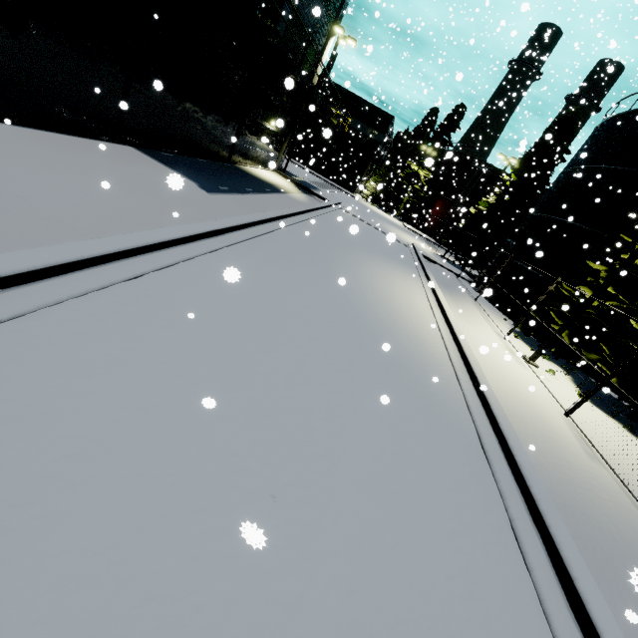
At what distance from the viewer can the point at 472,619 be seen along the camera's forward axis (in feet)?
9.99

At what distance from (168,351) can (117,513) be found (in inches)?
77.9

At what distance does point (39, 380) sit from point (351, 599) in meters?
3.40

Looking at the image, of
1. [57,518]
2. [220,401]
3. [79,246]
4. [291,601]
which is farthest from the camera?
[79,246]

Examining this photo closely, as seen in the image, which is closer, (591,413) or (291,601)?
(291,601)

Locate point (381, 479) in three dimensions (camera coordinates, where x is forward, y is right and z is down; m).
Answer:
(3.96, 0.77, 2.00)

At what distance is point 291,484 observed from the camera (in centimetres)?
330

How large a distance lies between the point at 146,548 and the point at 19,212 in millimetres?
5817

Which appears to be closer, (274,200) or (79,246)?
(79,246)

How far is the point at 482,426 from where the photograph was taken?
20.5 feet

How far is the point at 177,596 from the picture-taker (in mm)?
2197

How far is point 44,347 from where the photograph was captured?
3.28 metres

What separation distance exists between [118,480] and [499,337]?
14.6 m

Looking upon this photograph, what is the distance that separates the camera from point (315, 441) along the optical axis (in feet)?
13.0

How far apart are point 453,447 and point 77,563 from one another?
5.00 metres

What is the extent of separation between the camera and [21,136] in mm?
7207

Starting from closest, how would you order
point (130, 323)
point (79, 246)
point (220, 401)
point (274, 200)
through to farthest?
point (220, 401)
point (130, 323)
point (79, 246)
point (274, 200)

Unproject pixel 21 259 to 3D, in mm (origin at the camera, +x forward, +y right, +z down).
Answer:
(3701, -3452, -688)

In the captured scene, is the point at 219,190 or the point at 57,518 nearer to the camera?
the point at 57,518

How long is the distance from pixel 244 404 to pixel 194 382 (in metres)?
0.65

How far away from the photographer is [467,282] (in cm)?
2448

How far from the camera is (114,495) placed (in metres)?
2.50

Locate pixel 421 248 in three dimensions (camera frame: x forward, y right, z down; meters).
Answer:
(27.75, 8.89, -6.11)
